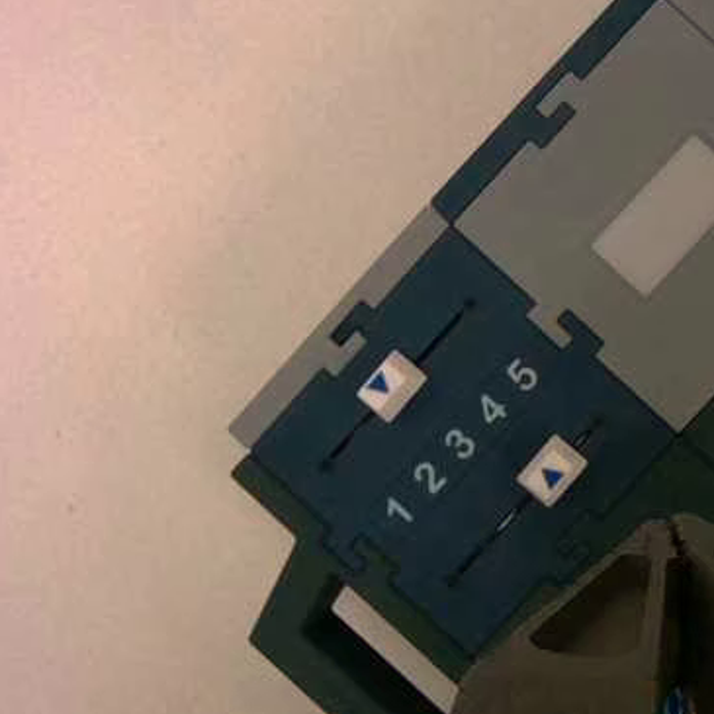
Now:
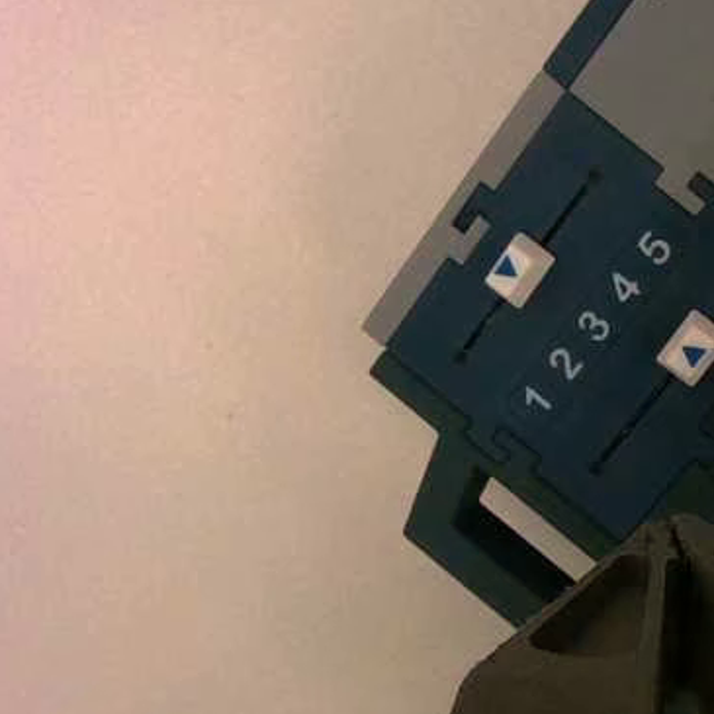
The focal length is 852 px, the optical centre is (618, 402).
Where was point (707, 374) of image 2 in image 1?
[563, 496]
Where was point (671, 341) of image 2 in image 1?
[532, 463]
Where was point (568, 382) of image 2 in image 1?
[430, 495]
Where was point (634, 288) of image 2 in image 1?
[501, 411]
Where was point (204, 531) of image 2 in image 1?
[24, 630]
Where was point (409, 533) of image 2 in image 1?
[255, 639]
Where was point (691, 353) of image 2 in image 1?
[550, 475]
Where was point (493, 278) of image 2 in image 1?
[365, 392]
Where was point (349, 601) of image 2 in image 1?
[179, 711]
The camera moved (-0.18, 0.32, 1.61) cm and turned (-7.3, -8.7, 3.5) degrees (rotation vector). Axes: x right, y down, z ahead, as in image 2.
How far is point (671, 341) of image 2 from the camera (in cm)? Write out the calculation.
Match in image 1: (532, 463)
Lens distortion: small
Without the rotation = (532, 463) rotated by (7.3, 8.7, -3.5) degrees = (662, 355)
Shift in y = 355 − 341 = 14 px
Pixels from centre = 355 − 402 = -47 px
Depth = (focal length × move down − pixels from centre × move ahead) / shift = (852 × 0.32 − (-47) × 1.61) / 14 = (272.64 − (-75.67)) / 14 = 348.31 / 14 = 24.9 cm
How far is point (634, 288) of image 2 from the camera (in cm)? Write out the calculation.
Match in image 1: (501, 411)
Lens distortion: small
Without the rotation = (501, 411) rotated by (7.3, 8.7, -3.5) degrees = (628, 305)
Shift in y = 305 − 288 = 17 px
Pixels from centre = 305 − 402 = -97 px
Depth = (focal length × move down − pixels from centre × move ahead) / shift = (852 × 0.32 − (-97) × 1.61) / 17 = (272.64 − (-156.17)) / 17 = 428.81 / 17 = 25.2 cm
